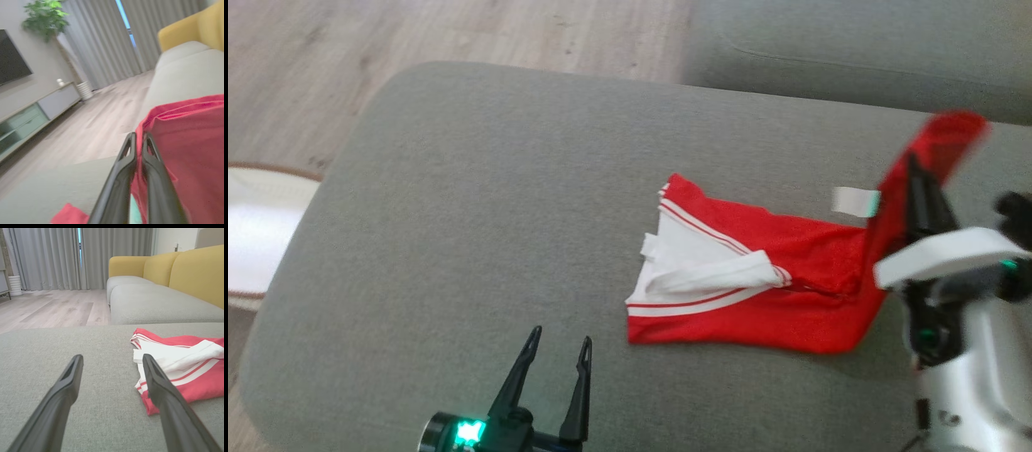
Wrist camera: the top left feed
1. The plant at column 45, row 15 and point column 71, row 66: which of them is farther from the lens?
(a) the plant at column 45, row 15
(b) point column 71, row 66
b
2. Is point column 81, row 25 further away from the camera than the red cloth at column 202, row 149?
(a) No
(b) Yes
b
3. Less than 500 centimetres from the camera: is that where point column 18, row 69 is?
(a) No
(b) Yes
b
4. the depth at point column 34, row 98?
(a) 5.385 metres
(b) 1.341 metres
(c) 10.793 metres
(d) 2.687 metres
d
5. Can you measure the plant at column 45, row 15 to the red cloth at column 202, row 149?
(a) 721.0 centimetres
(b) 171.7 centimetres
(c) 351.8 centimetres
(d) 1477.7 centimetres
c
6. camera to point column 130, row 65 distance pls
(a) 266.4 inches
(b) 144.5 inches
b
